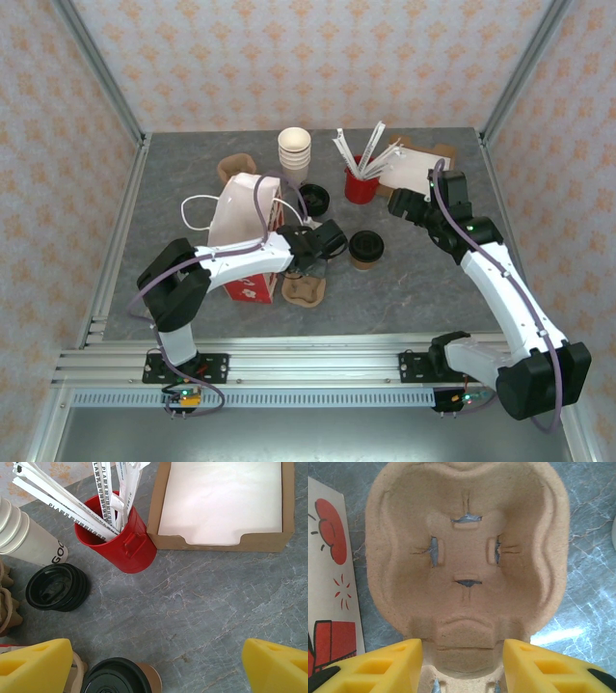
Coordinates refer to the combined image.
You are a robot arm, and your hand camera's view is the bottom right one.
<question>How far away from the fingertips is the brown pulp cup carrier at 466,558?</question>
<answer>6.4 centimetres</answer>
